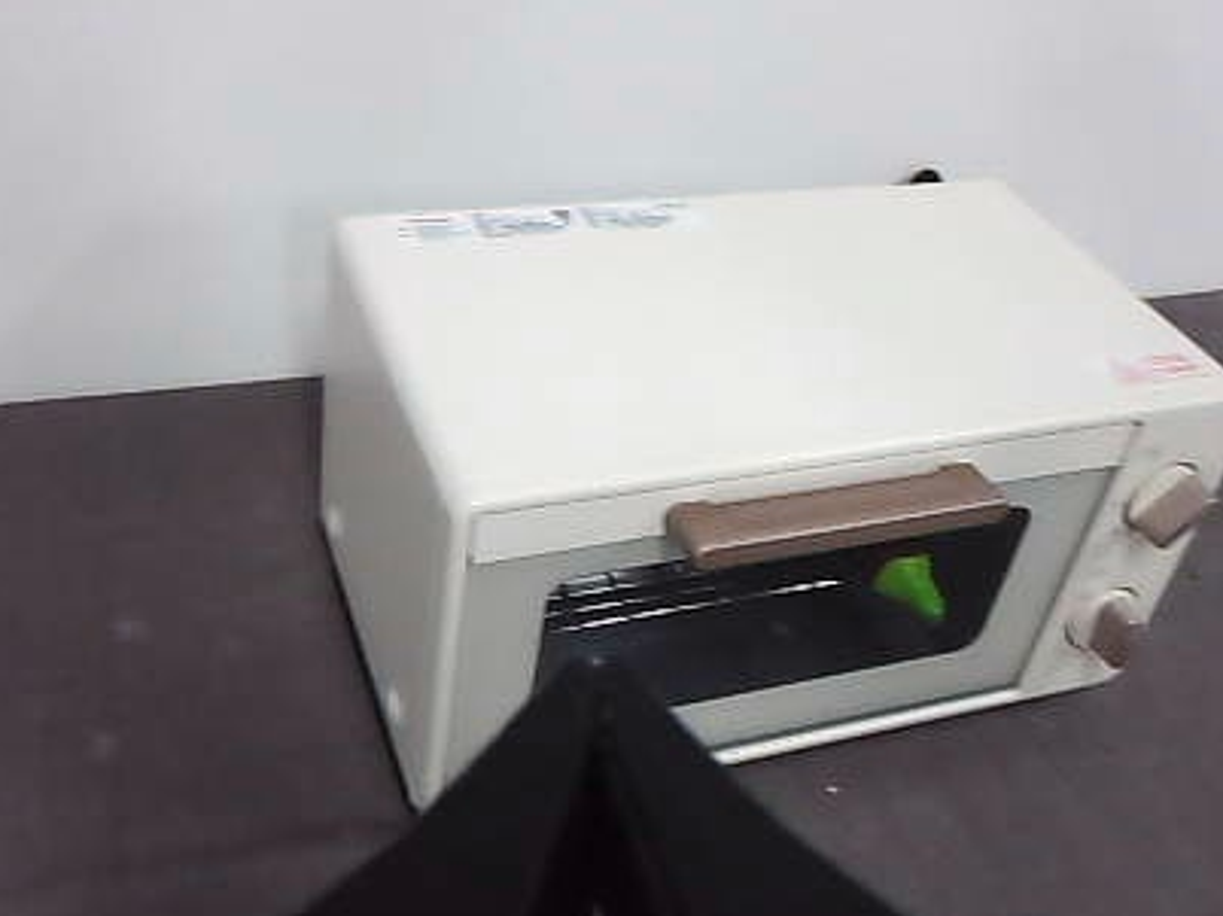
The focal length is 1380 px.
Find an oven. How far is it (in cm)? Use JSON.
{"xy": [780, 458], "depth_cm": 51.2}
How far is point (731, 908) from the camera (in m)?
0.08
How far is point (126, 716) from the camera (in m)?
0.64
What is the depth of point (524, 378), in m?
0.53
